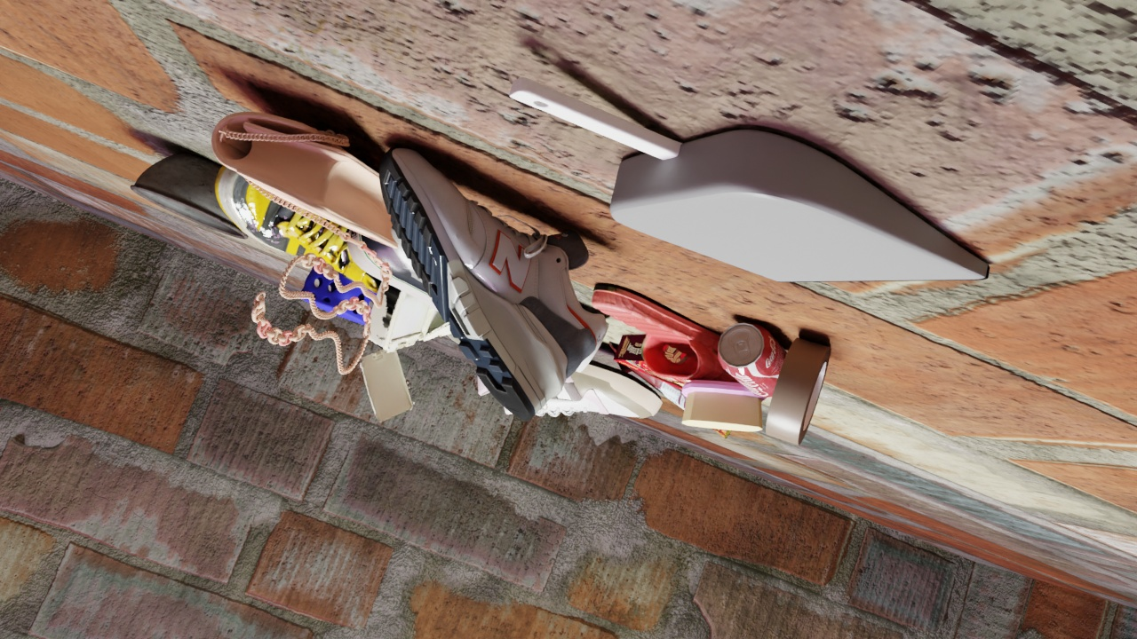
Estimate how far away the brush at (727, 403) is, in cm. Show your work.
Edge pixels: (684, 404), (761, 407)
Physical size across the view ≈ 8.9 cm
Size in pixels = √((761 - 684)² + (407 - 404)²) = 77 px
Focal length ≈ 820 px
Depth = focal length × physical size / size in pixels = 820 × 8.9 / 77 = 94.8 cm
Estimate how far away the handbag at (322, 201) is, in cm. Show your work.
Edge pixels: (286, 118), (347, 374)
Physical size across the view ≈ 21.6 cm
Size in pixels = √((347 - 286)² + (374 - 118)²) = 263 px
Depth = focal length × physical size / size in pixels = 820 × 21.6 / 263 = 67.3 cm
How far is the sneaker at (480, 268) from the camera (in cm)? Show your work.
Edge pixels: (395, 148), (551, 397)
Physical size across the view ≈ 24.1 cm
Size in pixels = √((551 - 395)² + (397 - 148)²) = 294 px
Depth = focal length × physical size / size in pixels = 820 × 24.1 / 294 = 67.2 cm
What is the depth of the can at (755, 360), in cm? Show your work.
Edge pixels: (721, 334), (778, 379)
Physical size across the view ≈ 6.9 cm
Size in pixels = √((778 - 721)² + (379 - 334)²) = 73 px
Depth = focal length × physical size / size in pixels = 820 × 6.9 / 73 = 77.5 cm
